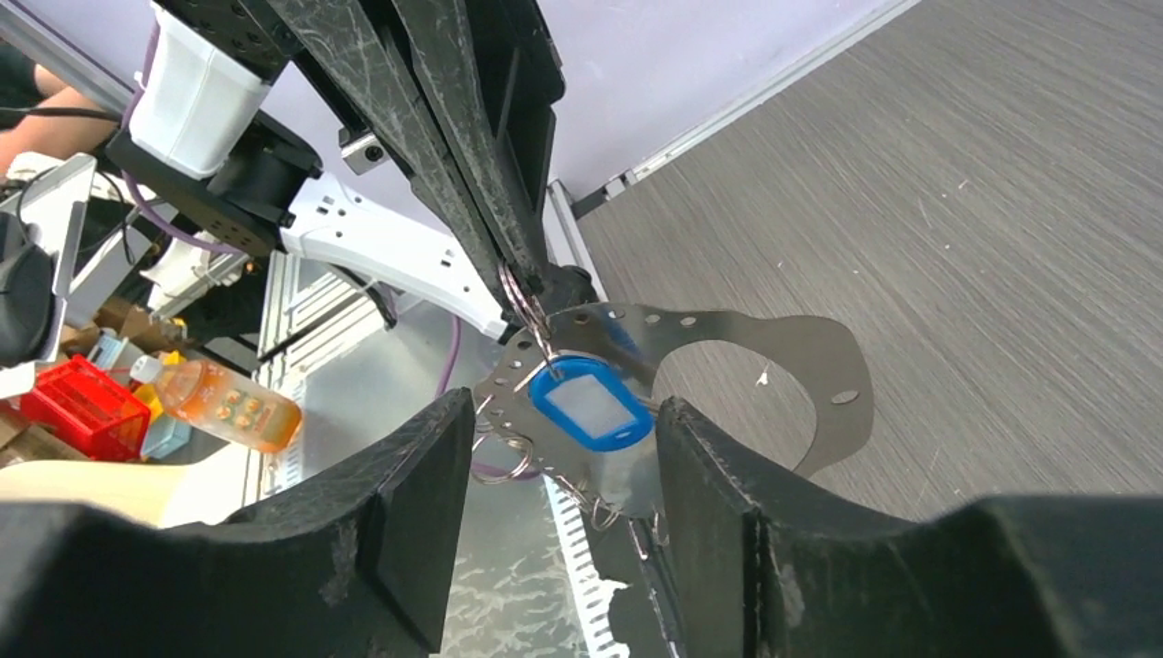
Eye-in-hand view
Prompt: gripper aperture needed for the orange bottle (cm)? A rough figure will do. Reply in plain English.
Response: In reality, the orange bottle is 8 centimeters wide.

Prompt: What's the camera's distance to the orange bottle (cm)? A rough figure will do. Reply in plain English.
Response: The picture puts the orange bottle at a depth of 71 centimeters.

